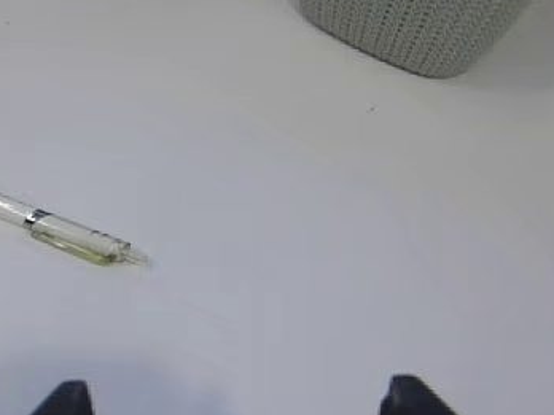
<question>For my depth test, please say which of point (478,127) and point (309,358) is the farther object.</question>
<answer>point (478,127)</answer>
